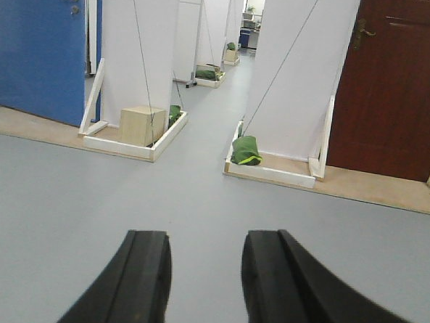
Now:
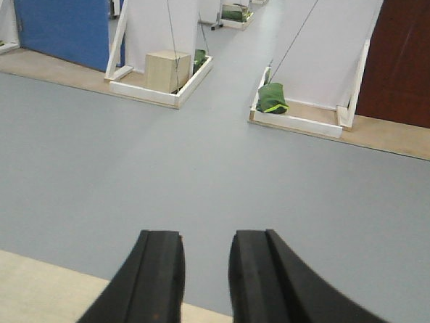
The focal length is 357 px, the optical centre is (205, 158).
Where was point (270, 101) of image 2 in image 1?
[244, 153]
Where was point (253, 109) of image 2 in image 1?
[228, 161]
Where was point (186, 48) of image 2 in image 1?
[161, 103]
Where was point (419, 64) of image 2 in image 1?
[382, 117]
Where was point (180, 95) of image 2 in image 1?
[155, 148]
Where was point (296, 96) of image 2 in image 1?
[269, 148]
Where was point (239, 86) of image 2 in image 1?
[214, 139]
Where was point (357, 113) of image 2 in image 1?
[327, 164]
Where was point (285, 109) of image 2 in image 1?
[259, 161]
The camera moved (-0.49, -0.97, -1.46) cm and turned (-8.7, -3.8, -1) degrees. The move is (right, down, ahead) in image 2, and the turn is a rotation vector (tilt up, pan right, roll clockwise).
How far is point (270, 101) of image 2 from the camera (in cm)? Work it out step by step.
Match in image 1: (244, 153)
Lens distortion: small
Corrected for the turn = (244, 153) rotated by (8.7, 3.8, 1) degrees = (269, 99)
Parallax in y = 99 − 101 = -2 px, too small to triangulate
Depth ≈ 251.2 cm
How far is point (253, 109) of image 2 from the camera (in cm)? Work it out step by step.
Match in image 1: (228, 161)
Lens distortion: small
Corrected for the turn = (228, 161) rotated by (8.7, 3.8, 1) degrees = (253, 107)
Parallax in y = 107 − 109 = -2 px, too small to triangulate
Depth ≈ 257.2 cm
